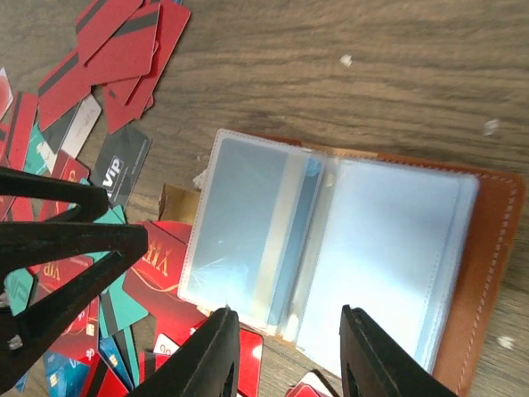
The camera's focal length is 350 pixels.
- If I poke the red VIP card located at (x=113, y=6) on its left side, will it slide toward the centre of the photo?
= yes
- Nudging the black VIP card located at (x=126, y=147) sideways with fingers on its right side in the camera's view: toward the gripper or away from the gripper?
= away from the gripper
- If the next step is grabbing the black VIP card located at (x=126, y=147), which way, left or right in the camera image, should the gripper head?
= left
